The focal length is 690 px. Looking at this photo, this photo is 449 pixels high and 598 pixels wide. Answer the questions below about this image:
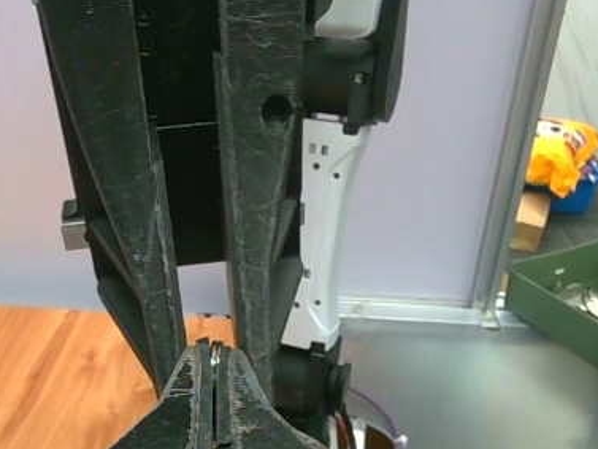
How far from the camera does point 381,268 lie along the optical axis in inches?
37.62

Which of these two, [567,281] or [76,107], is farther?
[567,281]

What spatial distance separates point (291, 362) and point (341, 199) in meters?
0.150

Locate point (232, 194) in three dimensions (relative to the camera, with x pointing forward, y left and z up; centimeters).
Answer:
(16.9, 1.7, 0.7)

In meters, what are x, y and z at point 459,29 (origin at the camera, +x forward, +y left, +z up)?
(0.820, -0.177, 0.219)

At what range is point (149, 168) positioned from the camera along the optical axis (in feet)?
0.546

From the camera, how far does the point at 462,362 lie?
85.2 centimetres

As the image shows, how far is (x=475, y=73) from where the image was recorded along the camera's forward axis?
84.2 cm

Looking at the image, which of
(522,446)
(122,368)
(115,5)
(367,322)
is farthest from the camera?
(367,322)

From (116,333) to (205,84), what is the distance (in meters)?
0.725

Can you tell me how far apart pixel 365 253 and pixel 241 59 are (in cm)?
78.5

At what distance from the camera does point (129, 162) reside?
0.543 feet

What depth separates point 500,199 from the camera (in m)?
0.897

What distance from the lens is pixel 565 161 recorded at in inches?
126.58

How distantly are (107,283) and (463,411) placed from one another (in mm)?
645

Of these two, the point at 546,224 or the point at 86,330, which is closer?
the point at 86,330

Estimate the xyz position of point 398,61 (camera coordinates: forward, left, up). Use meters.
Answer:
(0.563, -0.076, 0.127)

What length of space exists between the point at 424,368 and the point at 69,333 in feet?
1.466

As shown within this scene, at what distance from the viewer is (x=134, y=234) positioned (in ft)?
0.538

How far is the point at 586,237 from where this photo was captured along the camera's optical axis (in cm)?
316.7

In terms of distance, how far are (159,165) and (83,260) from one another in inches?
32.76

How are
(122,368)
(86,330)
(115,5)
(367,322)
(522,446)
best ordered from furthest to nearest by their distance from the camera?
(367,322) > (86,330) > (122,368) > (522,446) > (115,5)

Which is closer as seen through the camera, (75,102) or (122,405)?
(75,102)
